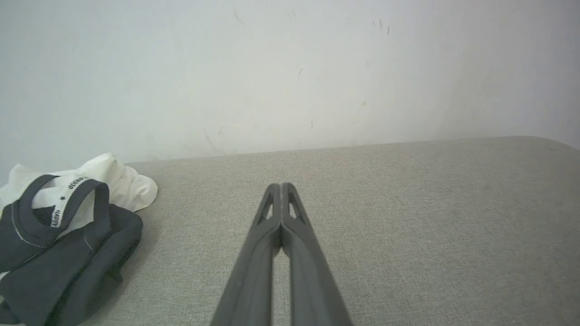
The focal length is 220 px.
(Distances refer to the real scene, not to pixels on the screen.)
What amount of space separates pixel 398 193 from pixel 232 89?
0.39m

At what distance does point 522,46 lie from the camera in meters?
0.47

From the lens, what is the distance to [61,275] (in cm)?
18.2

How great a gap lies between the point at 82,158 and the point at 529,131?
1.25 metres

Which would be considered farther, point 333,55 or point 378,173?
point 333,55

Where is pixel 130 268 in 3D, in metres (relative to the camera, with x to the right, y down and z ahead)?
(-0.168, 0.118, 0.230)

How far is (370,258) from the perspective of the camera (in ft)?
0.74

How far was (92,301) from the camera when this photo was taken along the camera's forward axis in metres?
0.19

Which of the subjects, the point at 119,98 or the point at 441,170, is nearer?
the point at 441,170

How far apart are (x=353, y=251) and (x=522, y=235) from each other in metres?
0.20

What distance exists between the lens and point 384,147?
1.400 feet

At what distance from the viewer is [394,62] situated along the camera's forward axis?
0.49 meters

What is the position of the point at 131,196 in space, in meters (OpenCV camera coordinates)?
(-0.211, 0.053, 0.294)

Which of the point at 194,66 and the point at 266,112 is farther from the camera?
the point at 266,112

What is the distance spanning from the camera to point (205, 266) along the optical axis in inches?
8.92

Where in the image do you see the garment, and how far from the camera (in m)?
(68, 236), 0.208 m

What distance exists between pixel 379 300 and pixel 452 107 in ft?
1.83

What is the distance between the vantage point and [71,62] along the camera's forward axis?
1.433 feet
